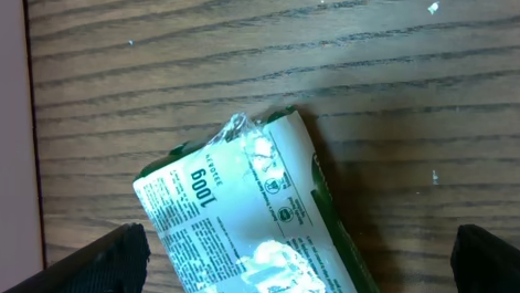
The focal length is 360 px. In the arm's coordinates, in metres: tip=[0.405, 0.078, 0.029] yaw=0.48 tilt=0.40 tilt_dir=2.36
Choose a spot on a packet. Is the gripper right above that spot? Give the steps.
Packet: pixel (235, 198)
Going straight down, the gripper lands at: (297, 234)
Offset right in the image ≈ -0.019 m
Offset up in the image ≈ 0.010 m
Image right, in the arm's axes = (cos(yaw), sin(yaw)) = (cos(0.48), sin(0.48)) = (0.887, 0.462)
Image up, in the arm's axes = (-sin(yaw), cos(yaw)) = (-0.462, 0.887)
Move = offset right × image right + offset up × image up = -0.019 × (0.887, 0.462) + 0.010 × (-0.462, 0.887) = (-0.021, 0.000) m
New position = tip + move = (0.405, 0.078) + (-0.021, 0.000) = (0.384, 0.078) m
Distance to move = √((-0.021)² + 0.000²) = 0.021 m
Lined up (within 0.02 m)? 0.021 ≥ 0.02, so no
